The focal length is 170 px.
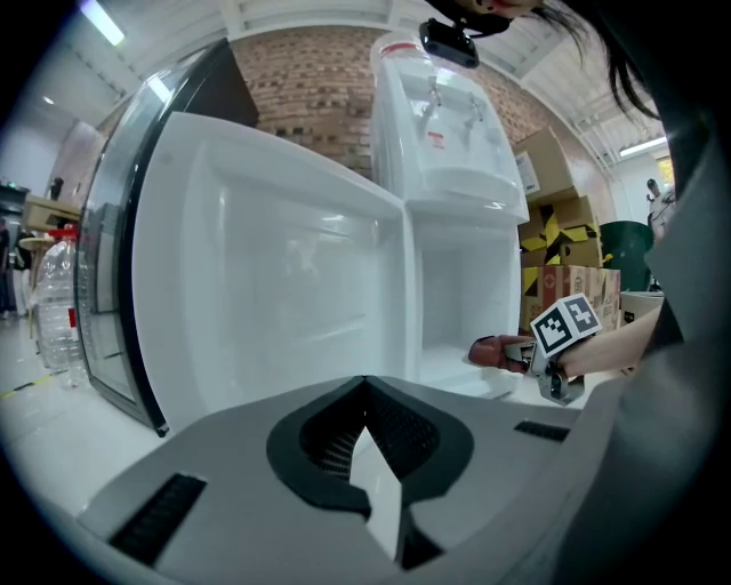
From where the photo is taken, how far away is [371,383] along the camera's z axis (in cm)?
9.4

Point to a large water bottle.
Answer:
[51, 298]

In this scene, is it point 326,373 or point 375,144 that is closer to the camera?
point 326,373

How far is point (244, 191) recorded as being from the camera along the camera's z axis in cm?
11.6

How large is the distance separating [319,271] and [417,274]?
0.549ft

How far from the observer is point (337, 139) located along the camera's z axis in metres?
0.614

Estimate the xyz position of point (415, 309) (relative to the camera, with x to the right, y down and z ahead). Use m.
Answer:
(0.082, 0.029, 0.269)

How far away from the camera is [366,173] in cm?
63.2

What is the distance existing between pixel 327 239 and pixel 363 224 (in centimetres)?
6.8

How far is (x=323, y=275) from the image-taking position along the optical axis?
0.622 ft

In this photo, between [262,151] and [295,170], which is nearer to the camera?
[262,151]

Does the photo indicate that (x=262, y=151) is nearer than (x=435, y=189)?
Yes

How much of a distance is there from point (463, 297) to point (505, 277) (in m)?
0.159

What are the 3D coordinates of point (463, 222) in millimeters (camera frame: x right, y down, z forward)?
(194, -134, 297)

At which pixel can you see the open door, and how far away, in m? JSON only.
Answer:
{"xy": [286, 274], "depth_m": 0.155}

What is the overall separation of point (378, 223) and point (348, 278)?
9.9 cm

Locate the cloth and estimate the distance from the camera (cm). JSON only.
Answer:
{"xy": [492, 351], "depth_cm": 32.2}

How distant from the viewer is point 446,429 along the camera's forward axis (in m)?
0.051

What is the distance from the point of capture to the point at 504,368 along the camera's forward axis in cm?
29.6

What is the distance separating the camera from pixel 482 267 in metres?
0.414
